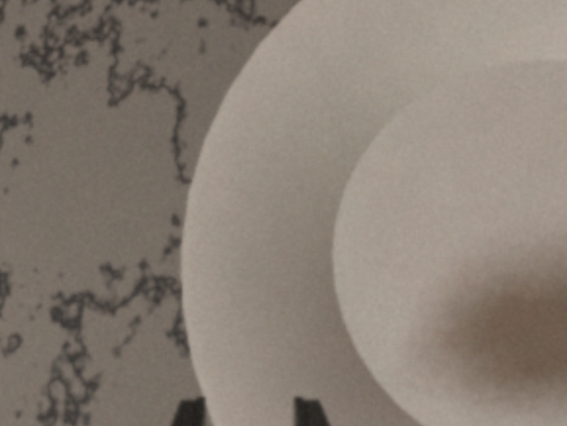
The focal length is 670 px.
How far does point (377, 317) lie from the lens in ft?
0.464

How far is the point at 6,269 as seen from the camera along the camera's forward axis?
17.9 cm

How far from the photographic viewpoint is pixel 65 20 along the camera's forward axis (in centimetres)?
18.6

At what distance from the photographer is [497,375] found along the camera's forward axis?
0.133 metres

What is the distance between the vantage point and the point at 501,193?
137 millimetres

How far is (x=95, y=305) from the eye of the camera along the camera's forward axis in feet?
0.552

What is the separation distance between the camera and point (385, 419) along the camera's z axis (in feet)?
0.446

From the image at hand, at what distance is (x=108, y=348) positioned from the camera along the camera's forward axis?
165mm
